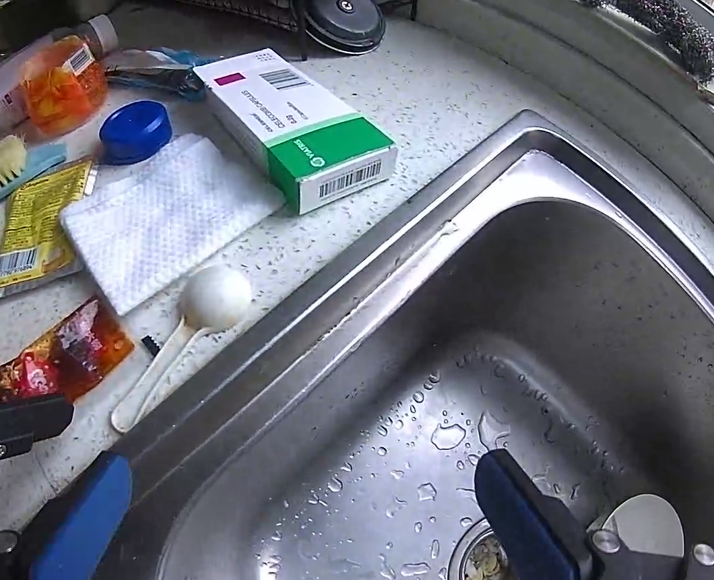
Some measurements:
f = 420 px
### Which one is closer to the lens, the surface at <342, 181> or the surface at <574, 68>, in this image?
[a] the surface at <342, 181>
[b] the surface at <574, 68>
a

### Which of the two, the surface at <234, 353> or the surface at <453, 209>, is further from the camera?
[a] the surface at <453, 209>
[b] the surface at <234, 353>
a

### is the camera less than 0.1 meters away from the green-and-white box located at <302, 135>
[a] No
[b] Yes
a

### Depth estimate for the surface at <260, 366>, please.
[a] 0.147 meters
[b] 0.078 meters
a

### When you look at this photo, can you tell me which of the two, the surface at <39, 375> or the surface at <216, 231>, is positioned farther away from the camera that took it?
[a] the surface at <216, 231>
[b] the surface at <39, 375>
a

